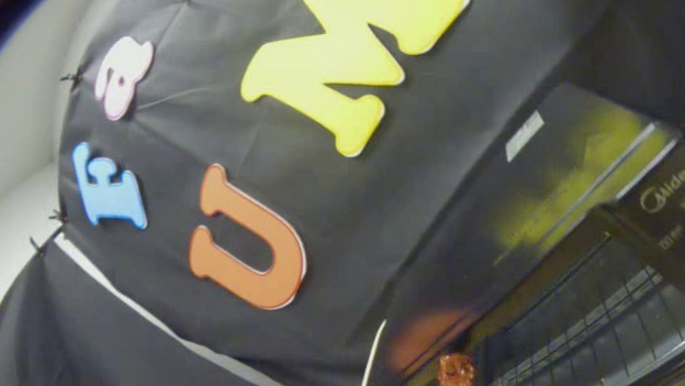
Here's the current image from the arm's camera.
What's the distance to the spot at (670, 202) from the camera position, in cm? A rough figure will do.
10

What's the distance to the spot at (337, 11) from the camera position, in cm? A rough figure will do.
53

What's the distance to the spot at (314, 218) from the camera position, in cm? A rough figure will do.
66

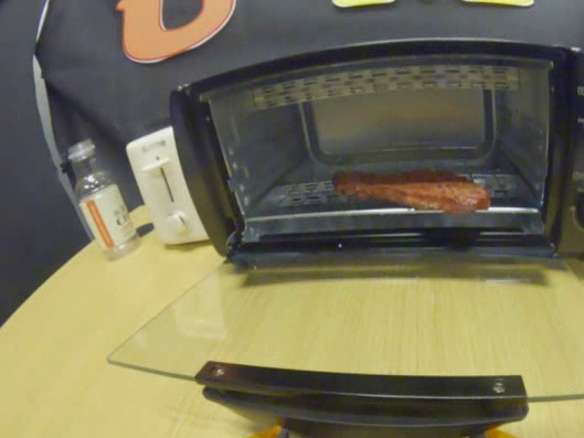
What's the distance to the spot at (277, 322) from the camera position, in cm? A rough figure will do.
26

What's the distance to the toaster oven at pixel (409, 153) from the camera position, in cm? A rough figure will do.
44

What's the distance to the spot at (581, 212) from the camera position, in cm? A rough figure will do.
19

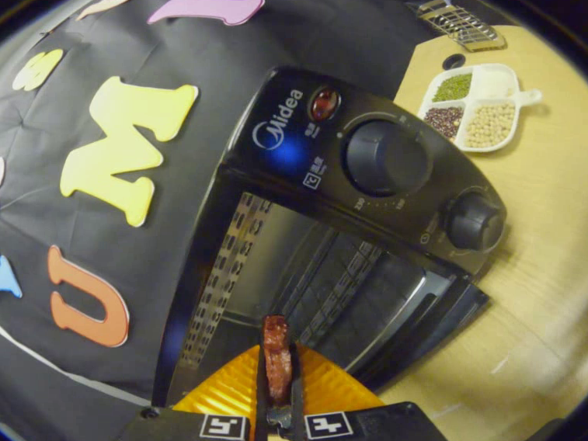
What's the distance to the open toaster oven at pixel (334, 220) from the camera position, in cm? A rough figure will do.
11

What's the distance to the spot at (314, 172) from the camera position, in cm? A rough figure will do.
10

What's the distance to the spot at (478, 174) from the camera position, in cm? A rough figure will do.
12

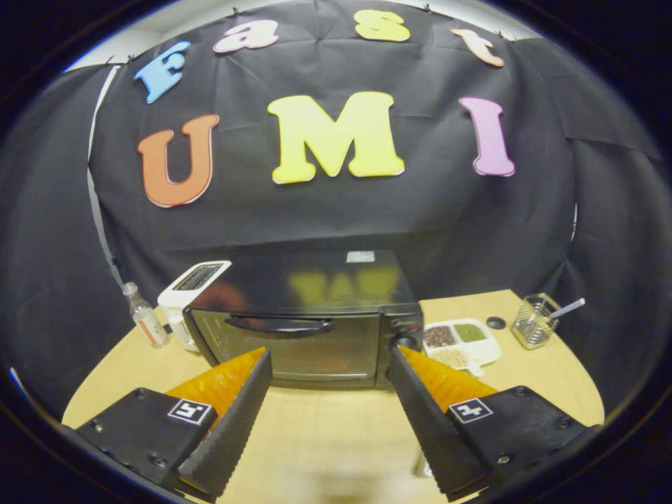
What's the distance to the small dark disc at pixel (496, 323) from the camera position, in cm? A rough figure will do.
45

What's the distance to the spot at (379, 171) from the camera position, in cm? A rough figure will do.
60

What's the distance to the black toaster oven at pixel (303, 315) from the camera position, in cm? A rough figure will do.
28

